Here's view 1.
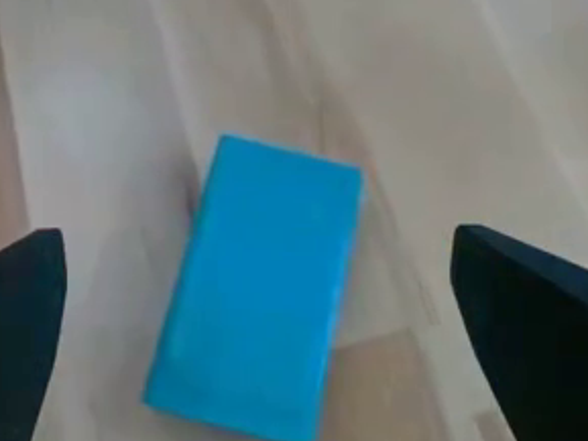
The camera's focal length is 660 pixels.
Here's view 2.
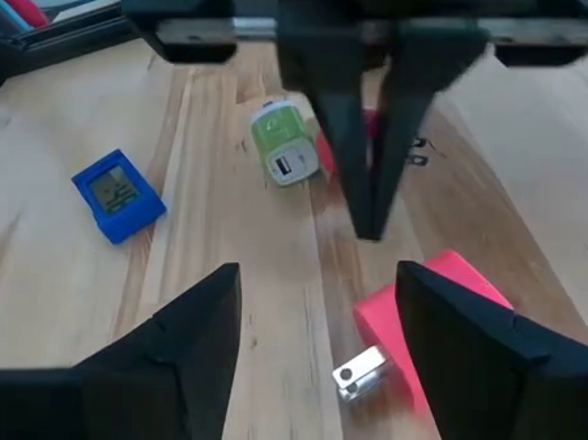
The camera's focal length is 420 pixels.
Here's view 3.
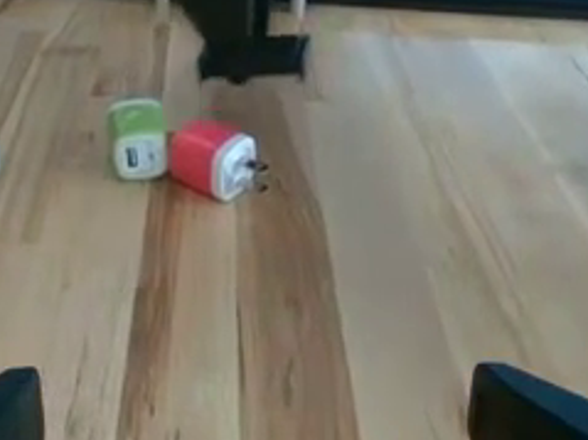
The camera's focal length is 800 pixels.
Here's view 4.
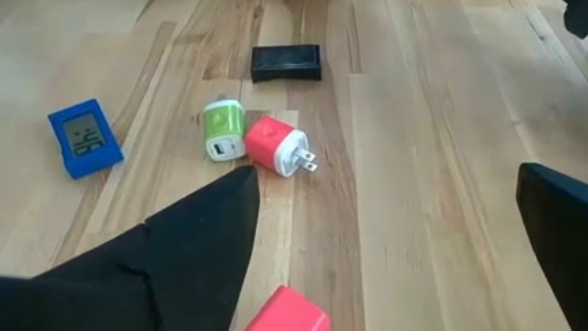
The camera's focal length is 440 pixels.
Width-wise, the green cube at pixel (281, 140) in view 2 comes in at 0.03 m.
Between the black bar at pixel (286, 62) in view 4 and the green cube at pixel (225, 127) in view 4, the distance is 0.10 m.
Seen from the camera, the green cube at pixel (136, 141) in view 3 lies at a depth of 0.40 m.
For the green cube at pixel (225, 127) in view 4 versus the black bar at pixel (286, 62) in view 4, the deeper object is the black bar.
